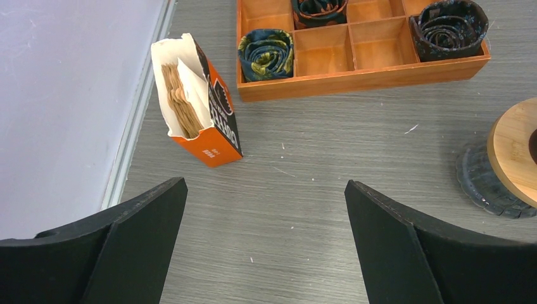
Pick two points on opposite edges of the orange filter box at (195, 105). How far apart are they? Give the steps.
True size ≈ 17.4 cm
Edge pixels: (177, 39), (213, 166)
Apparent size = sqrt((213 - 177)^2 + (166 - 39)^2) = 132 px
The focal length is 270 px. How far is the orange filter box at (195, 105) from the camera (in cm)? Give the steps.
Distance from the camera = focal length * true size / apparent size = 270 * 17.4 / 132 = 35.6 cm
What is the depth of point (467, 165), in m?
0.34
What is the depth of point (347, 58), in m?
0.43
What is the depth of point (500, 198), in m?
0.31
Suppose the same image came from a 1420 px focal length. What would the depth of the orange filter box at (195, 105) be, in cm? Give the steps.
Distance from the camera = focal length * true size / apparent size = 1420 * 17.4 / 132 = 187.2 cm
